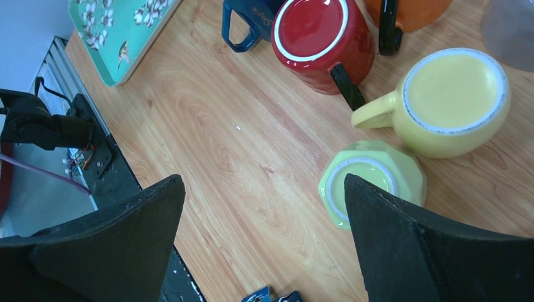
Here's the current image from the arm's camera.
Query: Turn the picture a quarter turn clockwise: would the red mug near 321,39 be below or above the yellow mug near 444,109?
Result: above
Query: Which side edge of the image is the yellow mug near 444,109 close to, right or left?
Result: right
